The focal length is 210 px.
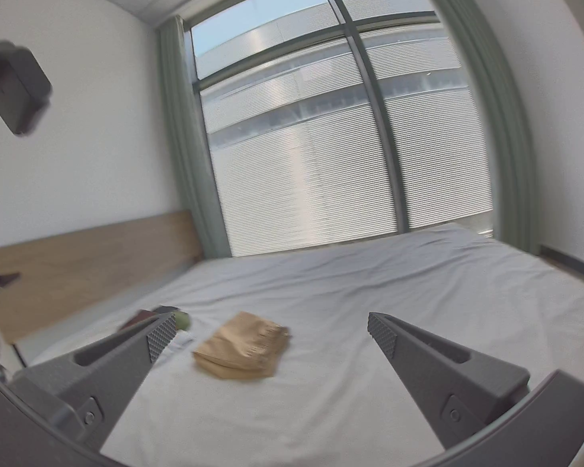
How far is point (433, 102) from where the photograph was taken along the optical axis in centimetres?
114.2

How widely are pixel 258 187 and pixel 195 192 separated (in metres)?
0.52

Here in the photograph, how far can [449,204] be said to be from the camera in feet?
4.19

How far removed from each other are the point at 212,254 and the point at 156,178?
2.568ft

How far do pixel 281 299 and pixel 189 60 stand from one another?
2.16 m

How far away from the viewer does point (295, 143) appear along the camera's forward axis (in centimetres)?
151.0

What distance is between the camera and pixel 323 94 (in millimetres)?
1389

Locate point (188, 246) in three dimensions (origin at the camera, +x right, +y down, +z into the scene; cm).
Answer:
(-82.5, 11.4, 155.0)

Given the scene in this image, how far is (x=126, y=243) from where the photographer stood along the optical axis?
1.02 m

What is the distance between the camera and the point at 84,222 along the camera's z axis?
31.55 inches

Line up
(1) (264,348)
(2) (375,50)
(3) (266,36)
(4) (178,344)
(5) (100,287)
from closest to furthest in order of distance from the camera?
(1) (264,348) → (4) (178,344) → (5) (100,287) → (2) (375,50) → (3) (266,36)

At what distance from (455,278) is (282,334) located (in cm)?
64.4

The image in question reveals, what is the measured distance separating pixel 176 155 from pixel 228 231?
810 mm

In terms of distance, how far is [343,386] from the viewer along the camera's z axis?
397 millimetres

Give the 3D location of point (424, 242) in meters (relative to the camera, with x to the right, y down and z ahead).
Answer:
(0.759, 0.062, 1.091)

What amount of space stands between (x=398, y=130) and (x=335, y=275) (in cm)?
108.1

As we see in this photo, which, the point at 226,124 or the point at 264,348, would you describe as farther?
the point at 226,124

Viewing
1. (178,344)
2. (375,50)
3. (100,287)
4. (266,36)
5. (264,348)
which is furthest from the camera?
(266,36)

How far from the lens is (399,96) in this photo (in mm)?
1196

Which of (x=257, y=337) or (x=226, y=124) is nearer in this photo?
(x=257, y=337)

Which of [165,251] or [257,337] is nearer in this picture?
[257,337]

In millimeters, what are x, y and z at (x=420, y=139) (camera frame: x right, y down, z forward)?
(905, -623, 1231)

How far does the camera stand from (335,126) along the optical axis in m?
1.43
